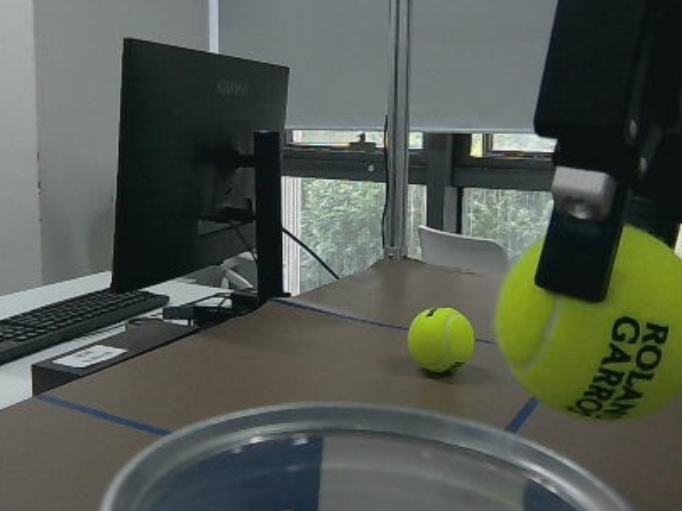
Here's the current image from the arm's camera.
Judging by depth only, is the surface at (244,197) nearer to the viewer than the surface at (608,435)? Return a boolean. Answer: False
camera to the surface at (78,302) distance pls Answer: 141.4 centimetres
Could you estimate how far the surface at (625,188) is from the camera? Answer: 25.1 centimetres
Tell me whether the surface at (203,369) is closer to the camera than the surface at (5,31). Return a boolean. Answer: True
depth from camera for the surface at (9,449) Answer: 61.1 centimetres
